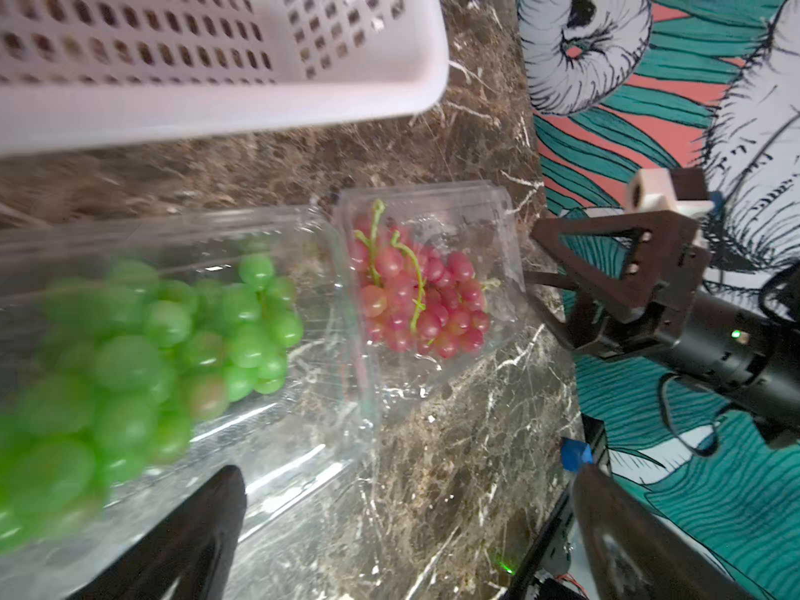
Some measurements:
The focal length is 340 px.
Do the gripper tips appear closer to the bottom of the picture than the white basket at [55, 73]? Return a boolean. True
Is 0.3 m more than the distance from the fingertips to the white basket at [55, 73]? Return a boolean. True
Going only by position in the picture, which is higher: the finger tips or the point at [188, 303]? The point at [188, 303]
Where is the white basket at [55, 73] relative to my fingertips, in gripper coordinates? 0.159 m to the left / 0.102 m up / 0.115 m forward
